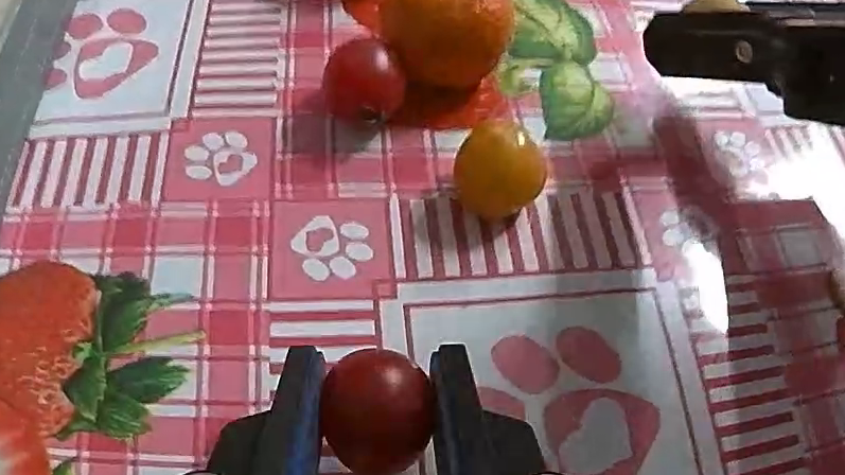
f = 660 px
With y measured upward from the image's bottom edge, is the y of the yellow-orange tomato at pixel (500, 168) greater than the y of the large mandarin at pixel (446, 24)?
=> No.
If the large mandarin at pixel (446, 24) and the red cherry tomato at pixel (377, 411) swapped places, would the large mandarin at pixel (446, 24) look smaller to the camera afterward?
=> No.
